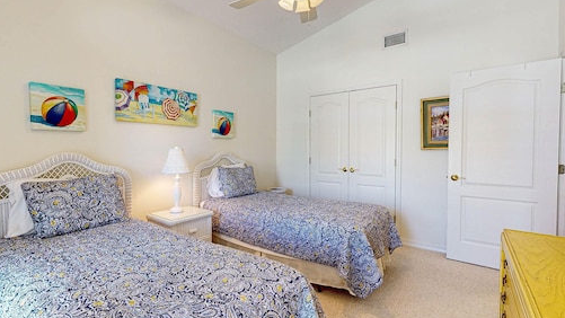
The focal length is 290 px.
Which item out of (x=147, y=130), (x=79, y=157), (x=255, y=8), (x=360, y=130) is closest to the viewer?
(x=79, y=157)

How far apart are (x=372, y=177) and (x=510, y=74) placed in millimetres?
1784

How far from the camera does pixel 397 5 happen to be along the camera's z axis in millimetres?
3787

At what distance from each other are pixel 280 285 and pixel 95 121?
2.22 metres

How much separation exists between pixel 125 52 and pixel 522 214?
416cm

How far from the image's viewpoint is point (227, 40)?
3.79m

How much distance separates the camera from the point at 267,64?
15.0ft

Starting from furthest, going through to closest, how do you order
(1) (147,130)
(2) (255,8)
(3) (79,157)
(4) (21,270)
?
(2) (255,8) > (1) (147,130) > (3) (79,157) > (4) (21,270)

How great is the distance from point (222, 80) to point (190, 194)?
1.53 metres

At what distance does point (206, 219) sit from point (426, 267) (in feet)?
7.60

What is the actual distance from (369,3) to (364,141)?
1.82 meters

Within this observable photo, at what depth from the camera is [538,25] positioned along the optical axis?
315 centimetres

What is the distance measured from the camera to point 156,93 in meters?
2.93

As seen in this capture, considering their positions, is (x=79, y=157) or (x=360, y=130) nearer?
(x=79, y=157)

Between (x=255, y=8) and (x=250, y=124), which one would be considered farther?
(x=250, y=124)

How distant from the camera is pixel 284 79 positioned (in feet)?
15.5

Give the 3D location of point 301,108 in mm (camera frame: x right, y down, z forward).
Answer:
(276, -786, 4591)

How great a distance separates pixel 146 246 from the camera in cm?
171

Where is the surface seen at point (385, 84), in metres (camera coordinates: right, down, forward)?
(1.31, -0.97, 3.91)

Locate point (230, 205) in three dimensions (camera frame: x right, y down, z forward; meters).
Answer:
(-0.56, 0.49, 3.07)

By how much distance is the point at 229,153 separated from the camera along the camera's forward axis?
3.85 metres

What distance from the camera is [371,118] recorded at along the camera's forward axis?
4023mm
